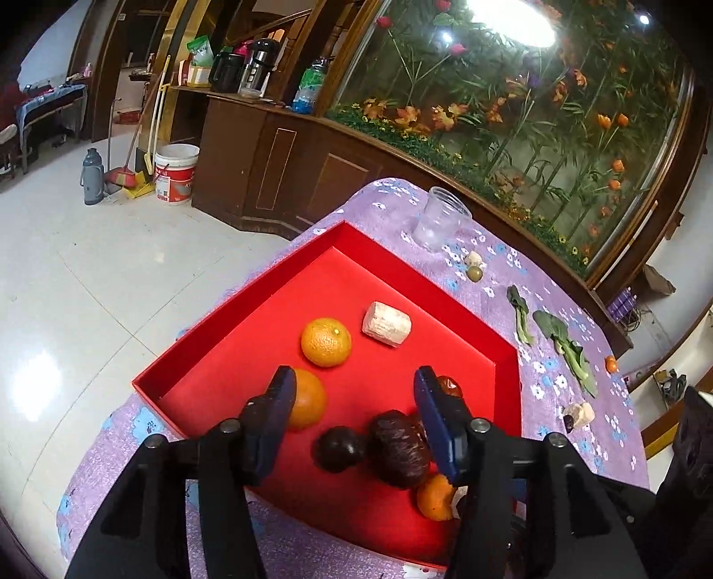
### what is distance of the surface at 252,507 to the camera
About 105 millimetres.

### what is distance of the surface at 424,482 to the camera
About 136 millimetres.

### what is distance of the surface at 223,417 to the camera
About 128 millimetres.

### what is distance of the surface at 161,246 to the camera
About 1141 millimetres.

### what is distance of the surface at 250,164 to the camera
About 1199 millimetres.

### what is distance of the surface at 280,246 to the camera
About 1510 millimetres.

